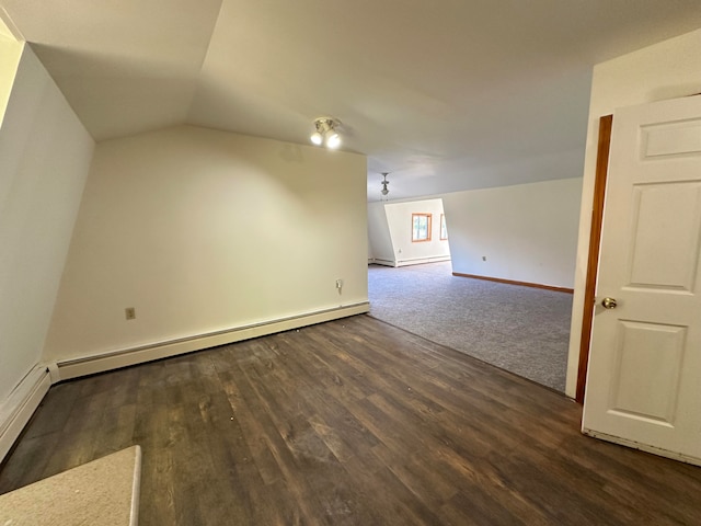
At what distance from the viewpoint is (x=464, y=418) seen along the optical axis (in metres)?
1.96

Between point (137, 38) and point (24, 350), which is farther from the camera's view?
point (24, 350)

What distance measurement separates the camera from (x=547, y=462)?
62.6 inches

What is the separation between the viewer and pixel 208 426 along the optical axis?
1.95 m

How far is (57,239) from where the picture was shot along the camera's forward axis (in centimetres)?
216

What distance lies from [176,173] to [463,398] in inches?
128

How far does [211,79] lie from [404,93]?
4.52 feet

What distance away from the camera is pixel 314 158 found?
144 inches

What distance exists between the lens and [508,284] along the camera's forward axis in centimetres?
629

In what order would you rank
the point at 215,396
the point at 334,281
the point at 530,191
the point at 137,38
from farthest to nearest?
1. the point at 530,191
2. the point at 334,281
3. the point at 215,396
4. the point at 137,38

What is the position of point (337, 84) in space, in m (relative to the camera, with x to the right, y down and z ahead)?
(-0.09, -1.26, 2.05)

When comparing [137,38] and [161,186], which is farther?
[161,186]

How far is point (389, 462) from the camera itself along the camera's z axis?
162 cm

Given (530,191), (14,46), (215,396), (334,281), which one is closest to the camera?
(14,46)

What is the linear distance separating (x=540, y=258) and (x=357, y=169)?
428cm

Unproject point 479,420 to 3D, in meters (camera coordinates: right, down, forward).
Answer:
(0.86, 1.05, 1.94)

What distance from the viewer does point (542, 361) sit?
2.74m

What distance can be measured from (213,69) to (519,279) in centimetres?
648

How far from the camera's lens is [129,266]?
2723mm

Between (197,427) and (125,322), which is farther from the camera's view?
(125,322)

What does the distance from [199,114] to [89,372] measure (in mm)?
2515

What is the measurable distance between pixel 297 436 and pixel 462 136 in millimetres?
3123

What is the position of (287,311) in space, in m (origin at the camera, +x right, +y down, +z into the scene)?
(-0.79, 0.61, 3.64)
